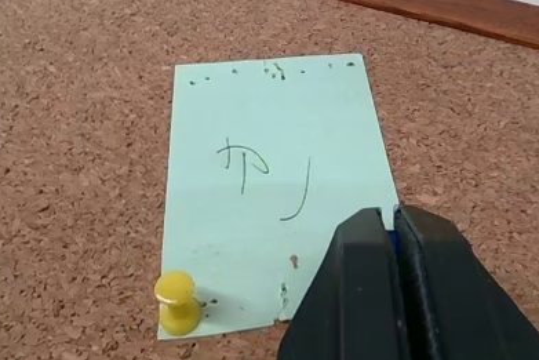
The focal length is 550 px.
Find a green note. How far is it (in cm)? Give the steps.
Pixel: (279, 184)
Endpoints: (166, 202), (394, 186)
Size in pixels = sqrt((394 - 166)^2 + (202 - 186)^2) = 229 px
Actual size: about 5.1 cm
Depth = focal length * actual size / size in pixels = 550 * 5.1 / 229 = 12.2 cm
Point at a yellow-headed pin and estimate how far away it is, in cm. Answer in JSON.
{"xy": [177, 293], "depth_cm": 9.4}
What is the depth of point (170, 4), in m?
0.165
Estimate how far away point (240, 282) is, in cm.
10.8
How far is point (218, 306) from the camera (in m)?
0.105
